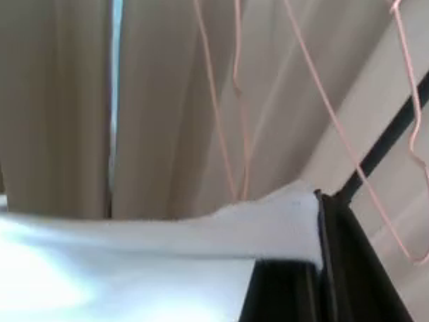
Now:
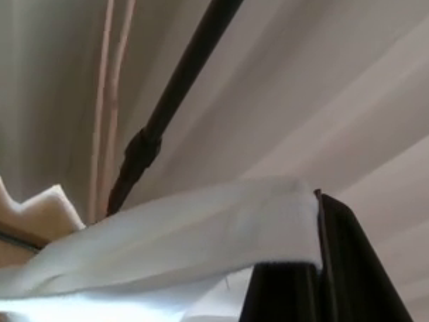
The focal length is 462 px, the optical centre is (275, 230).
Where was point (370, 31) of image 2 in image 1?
out of view
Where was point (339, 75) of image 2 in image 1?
out of view
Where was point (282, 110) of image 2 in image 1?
[420, 169]
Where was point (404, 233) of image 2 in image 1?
out of view
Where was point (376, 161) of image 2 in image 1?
out of view
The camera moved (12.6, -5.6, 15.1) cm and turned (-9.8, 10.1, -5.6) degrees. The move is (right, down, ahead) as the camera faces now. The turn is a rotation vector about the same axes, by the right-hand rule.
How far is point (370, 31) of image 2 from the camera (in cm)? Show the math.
Match in image 1: out of view, so can't triangulate
Depth ≈ 56.5 cm
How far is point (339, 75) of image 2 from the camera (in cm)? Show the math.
Match in image 1: out of view, so can't triangulate
Depth ≈ 63.3 cm
